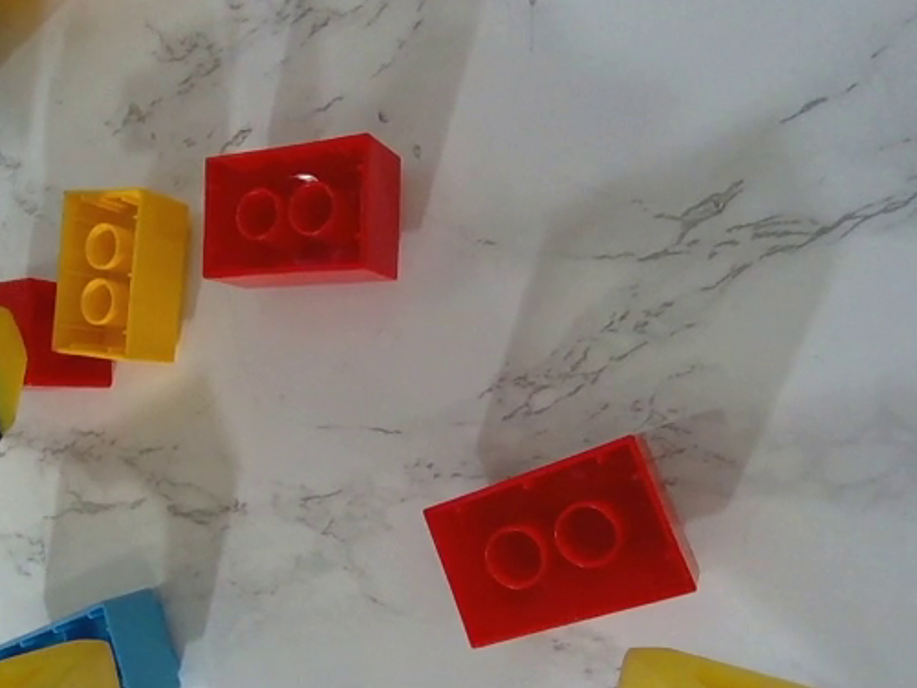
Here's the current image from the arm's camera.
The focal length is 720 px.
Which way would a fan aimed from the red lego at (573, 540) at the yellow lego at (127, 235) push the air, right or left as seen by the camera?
left
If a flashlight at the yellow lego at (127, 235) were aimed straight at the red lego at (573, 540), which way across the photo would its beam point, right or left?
right
